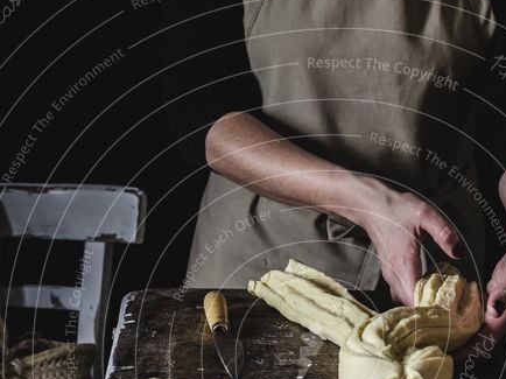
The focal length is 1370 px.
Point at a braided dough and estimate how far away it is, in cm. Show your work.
Pixel: (386, 337)
Edge pixels: (248, 288), (451, 360)
Size in the image = √((451 − 248)² + (360 − 288)²) = 215 px
True size ≈ 24.6 cm
Distance = focal length × true size ÷ size in the image = 1370 × 24.6 ÷ 215 = 156.8 cm
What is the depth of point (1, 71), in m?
2.195
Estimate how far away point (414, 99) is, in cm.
191.4
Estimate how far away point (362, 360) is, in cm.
148.8
